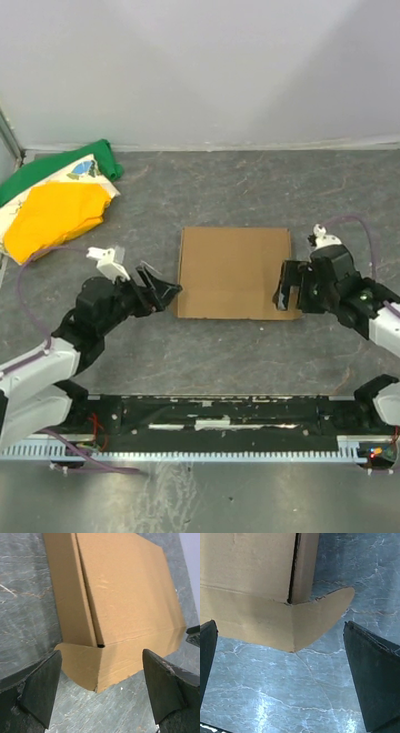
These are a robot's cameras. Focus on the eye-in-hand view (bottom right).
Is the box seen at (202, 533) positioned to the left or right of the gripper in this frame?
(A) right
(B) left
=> (B) left
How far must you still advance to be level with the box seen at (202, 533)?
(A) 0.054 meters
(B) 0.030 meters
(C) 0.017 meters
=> (A) 0.054 meters
